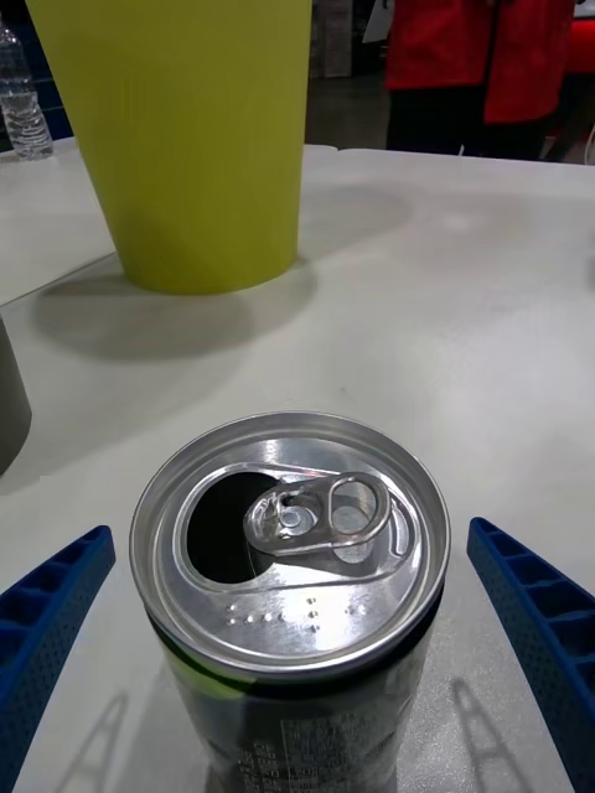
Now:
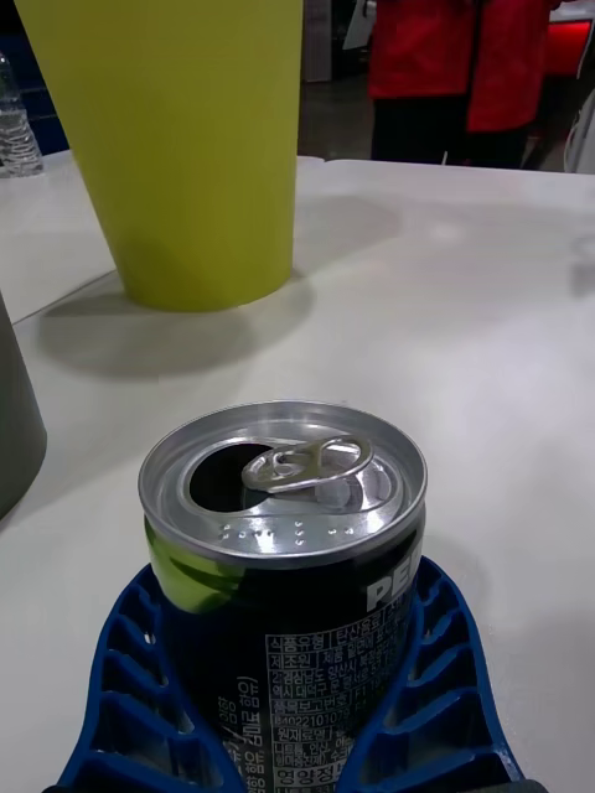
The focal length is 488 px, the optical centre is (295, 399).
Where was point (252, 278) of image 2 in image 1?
[254, 261]
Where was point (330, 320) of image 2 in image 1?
[334, 306]
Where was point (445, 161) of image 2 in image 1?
[462, 153]
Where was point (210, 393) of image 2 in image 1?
[204, 377]
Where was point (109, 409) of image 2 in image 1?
[99, 390]
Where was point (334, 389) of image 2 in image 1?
[334, 376]
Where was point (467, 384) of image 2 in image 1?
[476, 375]
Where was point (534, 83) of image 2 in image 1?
[555, 76]
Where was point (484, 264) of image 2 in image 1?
[497, 254]
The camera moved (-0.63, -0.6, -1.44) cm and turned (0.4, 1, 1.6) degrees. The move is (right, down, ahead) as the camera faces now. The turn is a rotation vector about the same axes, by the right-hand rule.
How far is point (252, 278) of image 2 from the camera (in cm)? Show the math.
Match in image 1: (254, 261)
Lens distortion: small
Corrected for the turn = (254, 261) rotated by (-0.4, -1, -1.6) degrees = (242, 266)
Shift in y = 266 - 278 = -12 px
Pixels from centre = 266 - 399 = -133 px
Depth = (focal length * move down - pixels from centre * move ahead) / shift = (488 * (-0.6) - (-133) * (-1.44)) / (-12) = (-292.8 - 191.52) / (-12) = -484.32 / (-12) = 40.4 cm
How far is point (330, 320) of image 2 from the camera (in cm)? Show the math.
Match in image 1: (334, 306)
Lens distortion: small
Corrected for the turn = (334, 306) rotated by (-0.4, -1, -1.6) degrees = (323, 309)
Shift in y = 309 - 320 = -11 px
Pixels from centre = 309 - 399 = -90 px
Depth = (focal length * move down - pixels from centre * move ahead) / shift = (488 * (-0.6) - (-90) * (-1.44)) / (-11) = (-292.8 - 129.6) / (-11) = -422.4 / (-11) = 38.4 cm
